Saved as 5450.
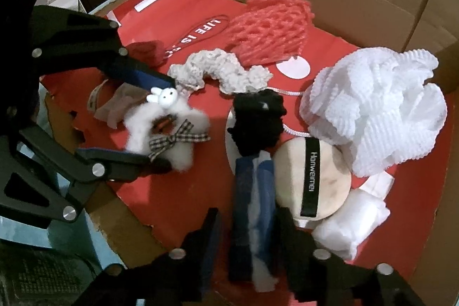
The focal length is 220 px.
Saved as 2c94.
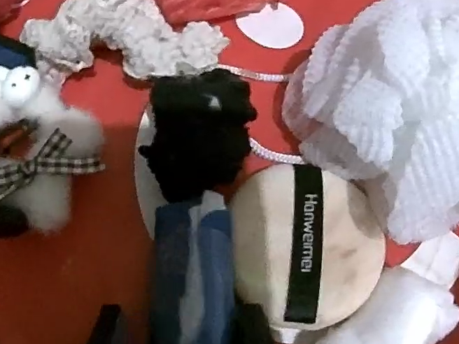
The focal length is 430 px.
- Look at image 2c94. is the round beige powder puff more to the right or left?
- right
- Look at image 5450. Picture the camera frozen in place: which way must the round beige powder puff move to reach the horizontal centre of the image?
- left
